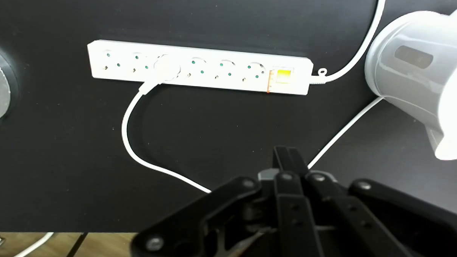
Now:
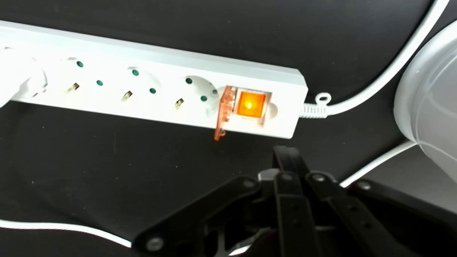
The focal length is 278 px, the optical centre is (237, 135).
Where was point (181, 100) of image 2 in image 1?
[244, 78]
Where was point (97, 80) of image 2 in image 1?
[201, 70]
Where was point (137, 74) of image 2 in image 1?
[222, 65]
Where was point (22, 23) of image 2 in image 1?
[162, 44]
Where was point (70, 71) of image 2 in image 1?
[189, 66]
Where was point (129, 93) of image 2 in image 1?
[217, 76]
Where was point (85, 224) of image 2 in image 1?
[176, 174]
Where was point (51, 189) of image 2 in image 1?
[159, 147]
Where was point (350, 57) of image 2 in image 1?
[335, 48]
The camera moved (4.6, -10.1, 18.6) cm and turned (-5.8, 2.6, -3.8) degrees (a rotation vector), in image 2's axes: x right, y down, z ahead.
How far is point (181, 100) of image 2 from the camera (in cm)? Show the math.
Match in image 1: (244, 78)
Lens distortion: small
Without the rotation = (244, 78) rotated by (5.8, -2.6, 3.8) degrees = (236, 48)
Shift in x = 236 - 181 = 55 px
Pixels from centre = 236 - 237 = -1 px
Depth = (focal length * move right - pixels from centre * move ahead) / shift = (278 * 4.6 - (-1) * 18.6) / 55 = (1278.8 - (-18.6)) / 55 = 1297.4 / 55 = 23.6 cm
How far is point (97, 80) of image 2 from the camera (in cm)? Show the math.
Match in image 1: (201, 70)
Lens distortion: small
Without the rotation = (201, 70) rotated by (5.8, -2.6, 3.8) degrees = (192, 36)
Shift in x = 192 - 97 = 95 px
Pixels from centre = 192 - 237 = -45 px
Depth = (focal length * move right - pixels from centre * move ahead) / shift = (278 * 4.6 - (-45) * 18.6) / 95 = (1278.8 - (-837)) / 95 = 2115.8 / 95 = 22.3 cm
